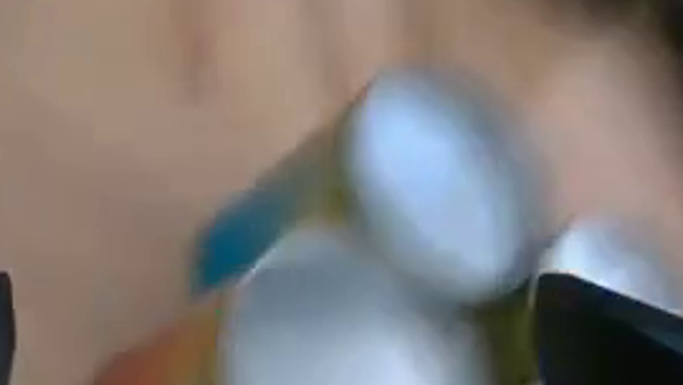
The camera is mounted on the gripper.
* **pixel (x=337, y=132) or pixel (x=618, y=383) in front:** pixel (x=618, y=383)
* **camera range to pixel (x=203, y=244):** 29 centimeters
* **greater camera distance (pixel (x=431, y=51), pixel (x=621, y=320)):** pixel (x=431, y=51)
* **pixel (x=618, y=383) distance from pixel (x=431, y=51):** 40 centimeters
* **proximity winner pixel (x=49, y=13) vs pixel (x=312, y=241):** pixel (x=312, y=241)
